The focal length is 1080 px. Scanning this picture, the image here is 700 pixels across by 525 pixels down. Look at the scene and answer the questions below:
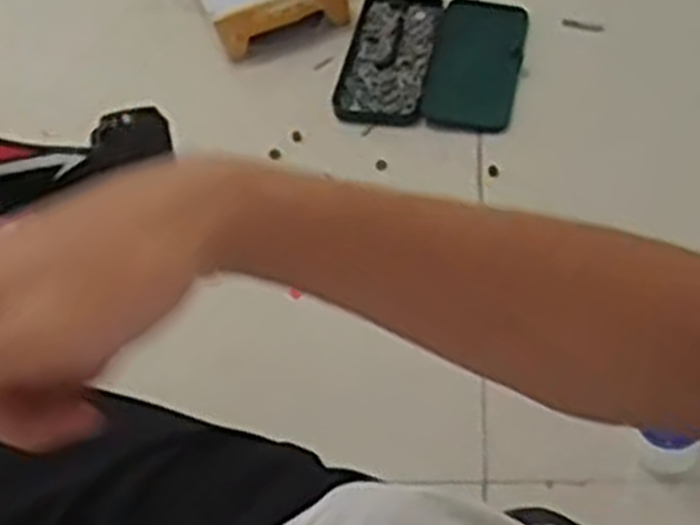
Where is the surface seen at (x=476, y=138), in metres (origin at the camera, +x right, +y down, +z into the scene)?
(0.165, -0.163, 1.409)

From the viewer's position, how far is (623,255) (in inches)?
16.42

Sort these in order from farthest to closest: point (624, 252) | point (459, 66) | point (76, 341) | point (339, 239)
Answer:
1. point (459, 66)
2. point (624, 252)
3. point (339, 239)
4. point (76, 341)

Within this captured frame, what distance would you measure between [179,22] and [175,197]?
4.313ft

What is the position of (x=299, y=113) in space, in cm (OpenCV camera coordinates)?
(-6.8, -20.3, 147.4)

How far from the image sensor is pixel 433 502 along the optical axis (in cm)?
49.9

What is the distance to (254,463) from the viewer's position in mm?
562

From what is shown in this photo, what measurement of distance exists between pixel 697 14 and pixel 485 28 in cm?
30.2

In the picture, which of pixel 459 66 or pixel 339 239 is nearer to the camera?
pixel 339 239

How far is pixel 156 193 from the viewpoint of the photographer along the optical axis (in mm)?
348

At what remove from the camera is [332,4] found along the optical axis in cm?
152.5

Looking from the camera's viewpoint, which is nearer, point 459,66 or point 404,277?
point 404,277

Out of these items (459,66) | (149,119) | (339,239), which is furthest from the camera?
(459,66)

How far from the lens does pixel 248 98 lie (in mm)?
1520

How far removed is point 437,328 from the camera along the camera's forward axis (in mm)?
406

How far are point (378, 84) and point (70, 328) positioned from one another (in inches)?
46.94

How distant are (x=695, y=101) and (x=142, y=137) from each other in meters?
0.865

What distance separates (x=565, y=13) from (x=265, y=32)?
1.424 feet

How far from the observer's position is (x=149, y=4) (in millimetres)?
1657

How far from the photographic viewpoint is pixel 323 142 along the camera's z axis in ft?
4.770

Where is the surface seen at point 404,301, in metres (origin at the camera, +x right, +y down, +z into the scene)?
(0.020, 0.014, 0.399)

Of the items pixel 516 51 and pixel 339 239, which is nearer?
pixel 339 239
